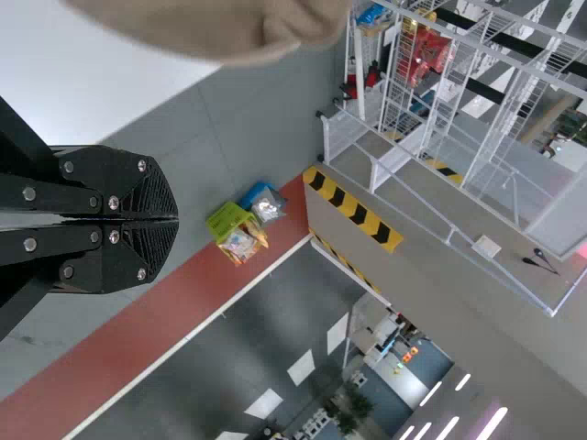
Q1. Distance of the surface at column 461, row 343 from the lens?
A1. 7.3 ft

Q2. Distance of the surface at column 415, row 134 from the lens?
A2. 7.0 ft

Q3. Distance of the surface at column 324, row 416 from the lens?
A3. 37.9 ft

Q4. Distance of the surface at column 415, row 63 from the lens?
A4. 5.3 ft

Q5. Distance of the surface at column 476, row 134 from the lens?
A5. 8.2 ft

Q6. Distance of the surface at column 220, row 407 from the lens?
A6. 15.4 ft

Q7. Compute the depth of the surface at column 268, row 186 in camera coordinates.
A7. 7.1 ft

